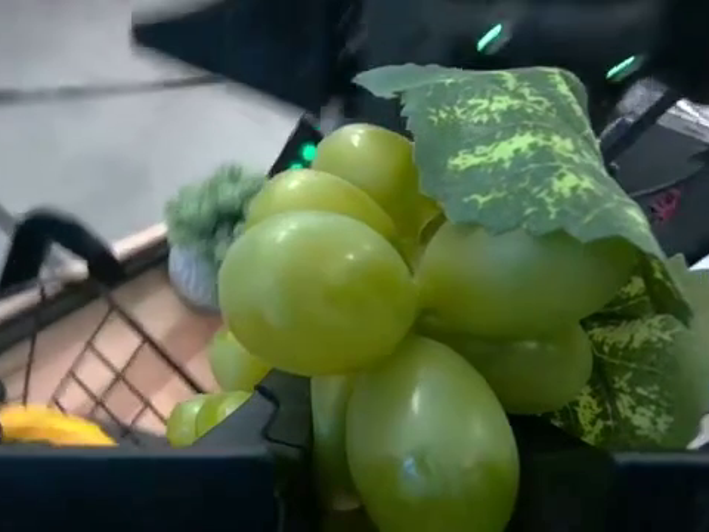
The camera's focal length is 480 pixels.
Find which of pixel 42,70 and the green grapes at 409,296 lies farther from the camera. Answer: pixel 42,70
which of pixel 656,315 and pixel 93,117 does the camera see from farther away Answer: pixel 93,117
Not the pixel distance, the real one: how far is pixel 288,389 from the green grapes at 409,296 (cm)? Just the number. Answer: 2.4
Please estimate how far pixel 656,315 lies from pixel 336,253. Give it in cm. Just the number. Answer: 5.1
